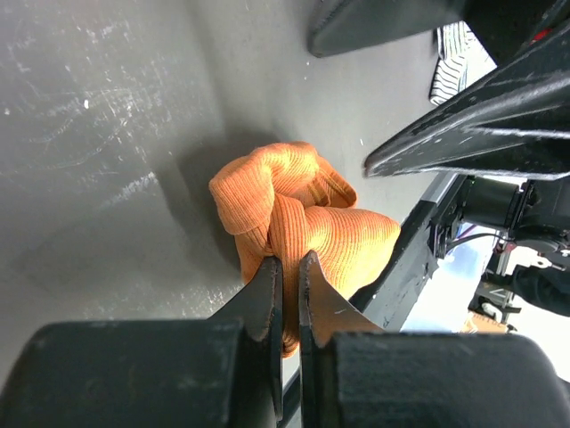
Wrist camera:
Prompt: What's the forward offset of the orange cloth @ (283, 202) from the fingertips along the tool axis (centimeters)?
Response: 0.6 centimeters along the approach axis.

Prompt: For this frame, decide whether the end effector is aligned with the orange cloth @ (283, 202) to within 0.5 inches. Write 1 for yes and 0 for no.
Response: 0

